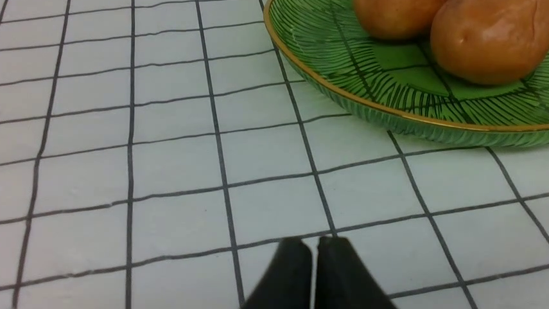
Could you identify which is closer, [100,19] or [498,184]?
[498,184]

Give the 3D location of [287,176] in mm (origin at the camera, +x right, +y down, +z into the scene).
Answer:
(7, 12, 310)

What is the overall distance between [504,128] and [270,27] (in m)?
0.142

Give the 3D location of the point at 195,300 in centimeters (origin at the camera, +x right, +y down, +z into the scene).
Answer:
(-3.5, 6.4, 26.0)

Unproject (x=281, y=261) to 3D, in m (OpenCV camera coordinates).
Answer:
(0.001, 0.019, 0.105)

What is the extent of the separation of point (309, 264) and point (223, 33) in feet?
1.080

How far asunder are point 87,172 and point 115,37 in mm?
130

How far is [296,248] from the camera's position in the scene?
0.362 ft

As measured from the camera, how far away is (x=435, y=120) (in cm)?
28.5

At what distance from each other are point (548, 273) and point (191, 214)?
17.2 centimetres

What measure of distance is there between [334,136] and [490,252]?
0.349 feet

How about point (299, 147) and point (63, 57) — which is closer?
point (299, 147)

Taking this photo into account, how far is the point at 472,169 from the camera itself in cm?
31.1

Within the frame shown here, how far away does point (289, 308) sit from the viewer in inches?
3.45

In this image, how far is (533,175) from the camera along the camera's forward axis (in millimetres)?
307

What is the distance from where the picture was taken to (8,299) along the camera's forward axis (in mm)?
263

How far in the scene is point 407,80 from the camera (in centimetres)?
36.4

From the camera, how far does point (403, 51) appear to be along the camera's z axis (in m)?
0.387

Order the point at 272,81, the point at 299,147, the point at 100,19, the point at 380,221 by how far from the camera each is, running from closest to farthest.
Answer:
the point at 380,221
the point at 299,147
the point at 272,81
the point at 100,19

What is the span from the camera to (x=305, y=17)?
402 mm

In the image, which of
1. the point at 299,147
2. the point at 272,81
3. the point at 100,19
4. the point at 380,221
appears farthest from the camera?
the point at 100,19

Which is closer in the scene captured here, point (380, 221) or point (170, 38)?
point (380, 221)

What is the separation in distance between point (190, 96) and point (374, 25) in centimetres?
12.7
